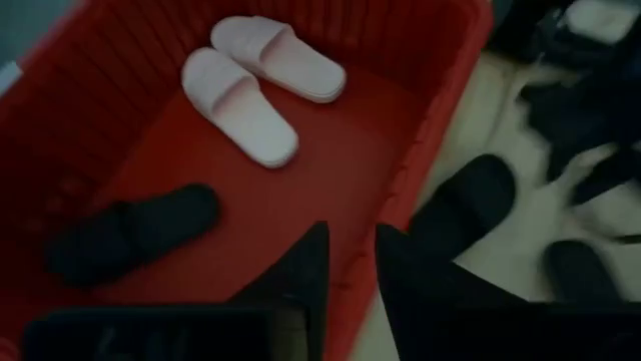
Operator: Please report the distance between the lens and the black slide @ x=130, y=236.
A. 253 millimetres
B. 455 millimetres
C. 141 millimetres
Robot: B
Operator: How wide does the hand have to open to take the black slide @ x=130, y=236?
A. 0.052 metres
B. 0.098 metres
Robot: B
